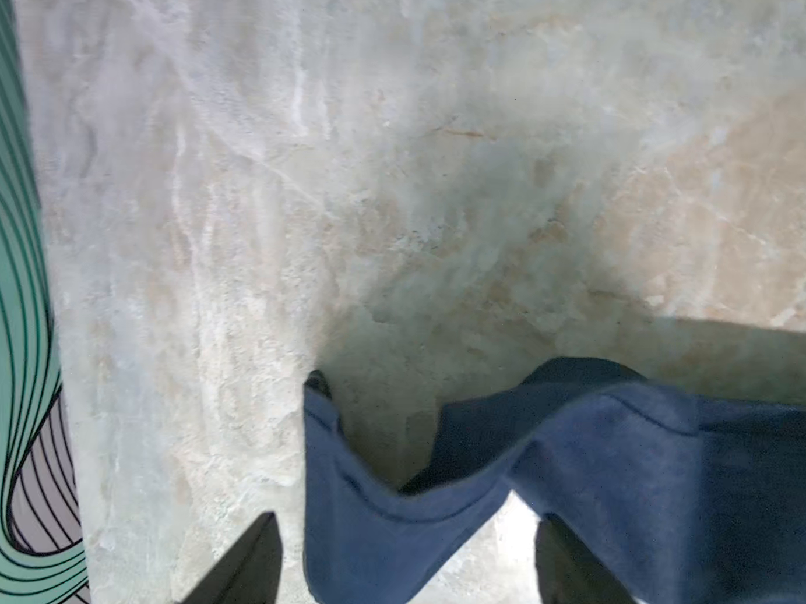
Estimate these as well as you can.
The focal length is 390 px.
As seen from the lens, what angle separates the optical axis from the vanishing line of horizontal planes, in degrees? 73
